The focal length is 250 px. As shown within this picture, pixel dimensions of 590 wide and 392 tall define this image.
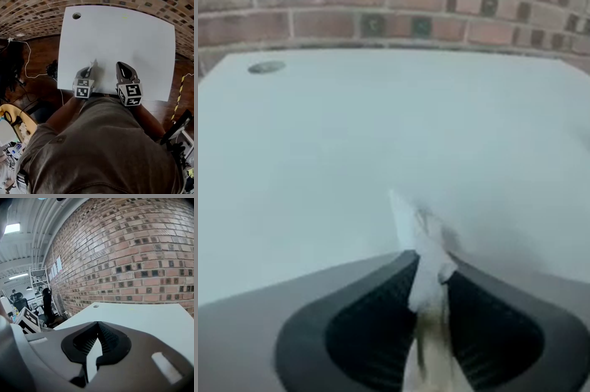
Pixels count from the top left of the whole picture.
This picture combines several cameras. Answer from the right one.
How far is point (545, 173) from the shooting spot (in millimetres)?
209

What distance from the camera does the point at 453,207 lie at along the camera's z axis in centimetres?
18.1

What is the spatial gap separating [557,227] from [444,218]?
0.280 feet

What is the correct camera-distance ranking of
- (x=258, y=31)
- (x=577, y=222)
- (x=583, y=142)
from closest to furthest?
(x=577, y=222) < (x=583, y=142) < (x=258, y=31)

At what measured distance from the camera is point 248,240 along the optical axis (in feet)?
0.50

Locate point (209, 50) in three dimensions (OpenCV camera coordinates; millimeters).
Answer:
(-355, -243, 367)

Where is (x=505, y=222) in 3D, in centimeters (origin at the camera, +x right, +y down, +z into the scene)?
(7.8, 2.1, 17.3)

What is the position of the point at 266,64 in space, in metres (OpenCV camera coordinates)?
(-0.209, -0.196, 0.344)

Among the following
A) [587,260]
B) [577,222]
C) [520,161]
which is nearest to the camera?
[587,260]

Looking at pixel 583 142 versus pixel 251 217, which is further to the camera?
pixel 583 142

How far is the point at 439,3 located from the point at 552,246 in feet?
1.56

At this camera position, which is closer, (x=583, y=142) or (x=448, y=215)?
(x=448, y=215)

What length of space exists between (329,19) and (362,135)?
308 millimetres

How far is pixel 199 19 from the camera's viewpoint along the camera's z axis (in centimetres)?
32.1

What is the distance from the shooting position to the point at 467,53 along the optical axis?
48.3 centimetres

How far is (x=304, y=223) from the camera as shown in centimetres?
16.6

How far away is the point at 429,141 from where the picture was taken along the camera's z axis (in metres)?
0.23

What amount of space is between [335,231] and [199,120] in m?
0.21

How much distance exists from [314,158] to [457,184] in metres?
0.12

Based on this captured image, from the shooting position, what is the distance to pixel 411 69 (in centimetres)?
36.5

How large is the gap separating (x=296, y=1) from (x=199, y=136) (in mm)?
307

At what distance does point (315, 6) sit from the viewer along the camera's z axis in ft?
1.17

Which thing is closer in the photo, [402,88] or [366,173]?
[366,173]
